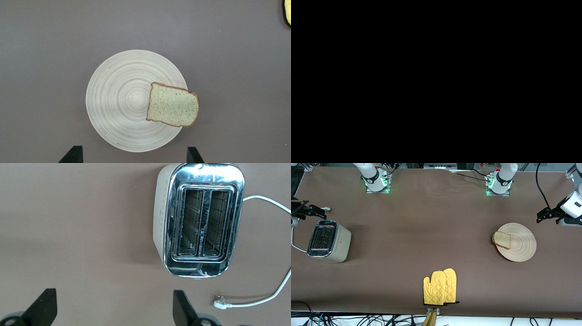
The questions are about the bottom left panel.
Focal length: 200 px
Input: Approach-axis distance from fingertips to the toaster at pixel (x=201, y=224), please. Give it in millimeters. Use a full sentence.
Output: Only counting the approach direction, the toaster at pixel (x=201, y=224) is forward of the fingertip plane by 239mm.
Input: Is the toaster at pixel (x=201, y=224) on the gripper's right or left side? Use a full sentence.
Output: Relative to my fingers, the toaster at pixel (x=201, y=224) is on my right.
